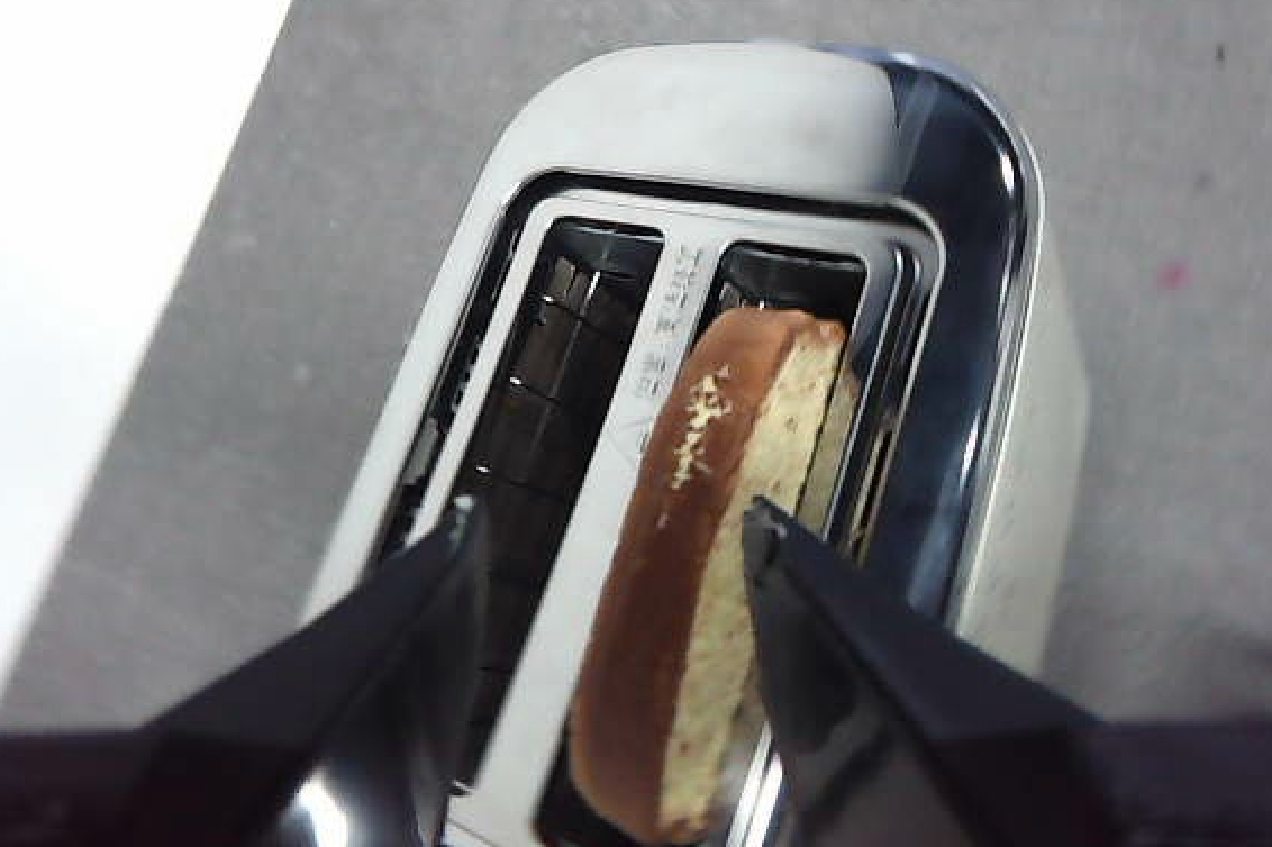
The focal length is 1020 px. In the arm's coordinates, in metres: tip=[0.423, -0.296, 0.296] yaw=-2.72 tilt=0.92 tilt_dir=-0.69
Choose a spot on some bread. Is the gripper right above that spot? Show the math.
Bread: pixel (718, 551)
Spot straight below the gripper: (1030, 702)
Error right in the picture: about -0.008 m
Error up in the picture: about 0.008 m
Picture right, in the arm's axes = (cos(yaw), sin(yaw)) = (cos(-2.72), sin(-2.72)) = (-0.912, -0.409)
Picture up, in the arm's axes = (-sin(yaw), cos(yaw)) = (0.409, -0.912)
Move = error right * picture right + error up * picture up = -0.008 * (-0.912, -0.409) + 0.008 * (0.409, -0.912) = (0.011, -0.004) m
New position = tip + move = (0.423, -0.296) + (0.011, -0.004) = (0.434, -0.300) m
Length of the move = sqrt(0.011^2 + (-0.004)^2) = 0.012 m
Lined up (within 0.02 m)? 0.012 < 0.02, so yes
